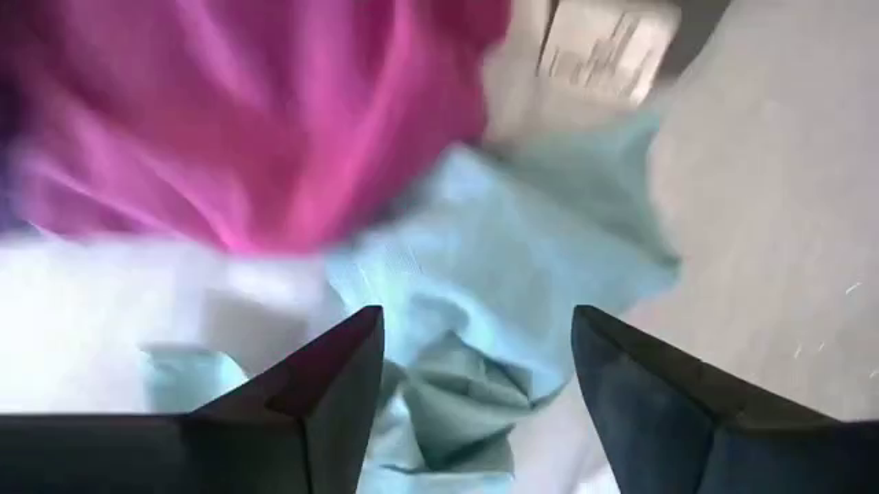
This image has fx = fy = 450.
TCP to the magenta towel at column 275, row 124, side/vertical/depth components? (Unit: centimetres) A rough figure will do. Answer in JSON. Positive means right and down and forward. Answer: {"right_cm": -6, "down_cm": -5, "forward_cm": 4}
